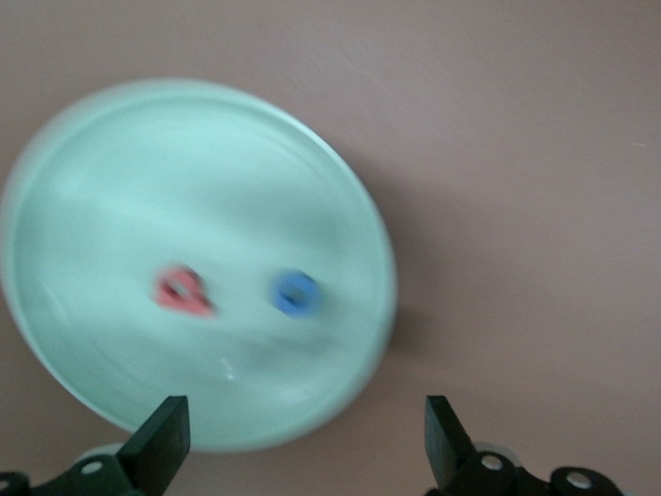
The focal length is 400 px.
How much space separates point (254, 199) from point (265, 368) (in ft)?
0.33

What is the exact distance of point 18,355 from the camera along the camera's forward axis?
0.24 m

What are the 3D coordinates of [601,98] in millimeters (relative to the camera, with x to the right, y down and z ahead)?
(142, -82, 211)

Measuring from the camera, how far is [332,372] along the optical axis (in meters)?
0.23

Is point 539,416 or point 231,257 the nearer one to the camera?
point 231,257

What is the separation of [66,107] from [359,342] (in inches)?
7.83

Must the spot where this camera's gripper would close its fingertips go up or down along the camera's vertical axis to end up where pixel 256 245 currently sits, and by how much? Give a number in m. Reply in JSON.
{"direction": "up", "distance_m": 0.066}

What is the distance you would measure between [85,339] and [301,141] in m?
0.17

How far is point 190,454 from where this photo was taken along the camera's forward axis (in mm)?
267

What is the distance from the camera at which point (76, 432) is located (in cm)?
26.1

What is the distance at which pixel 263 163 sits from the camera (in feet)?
0.68

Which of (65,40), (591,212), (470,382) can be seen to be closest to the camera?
(65,40)

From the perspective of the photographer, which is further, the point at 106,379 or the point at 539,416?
the point at 539,416

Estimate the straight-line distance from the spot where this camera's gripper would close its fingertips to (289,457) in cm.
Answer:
13.1

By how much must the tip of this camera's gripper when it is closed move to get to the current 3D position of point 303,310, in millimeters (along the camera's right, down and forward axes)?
(-7, -29, 67)

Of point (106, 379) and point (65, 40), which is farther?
point (106, 379)

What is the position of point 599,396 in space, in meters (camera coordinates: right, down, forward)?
(0.175, 0.094, 0.260)

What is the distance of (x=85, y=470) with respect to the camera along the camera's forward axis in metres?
0.10

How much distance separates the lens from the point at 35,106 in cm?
20.7

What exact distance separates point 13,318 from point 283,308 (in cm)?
16.4

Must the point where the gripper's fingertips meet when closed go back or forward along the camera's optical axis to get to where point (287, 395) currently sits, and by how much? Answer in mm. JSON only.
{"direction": "forward", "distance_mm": 72}

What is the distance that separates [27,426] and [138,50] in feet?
0.80

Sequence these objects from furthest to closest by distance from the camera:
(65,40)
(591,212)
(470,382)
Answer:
1. (470,382)
2. (591,212)
3. (65,40)

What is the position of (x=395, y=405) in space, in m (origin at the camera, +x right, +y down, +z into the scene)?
(0.040, 0.099, 0.259)

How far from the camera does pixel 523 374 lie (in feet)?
0.84

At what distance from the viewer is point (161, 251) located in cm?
22.2

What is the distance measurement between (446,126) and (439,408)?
14.5 centimetres
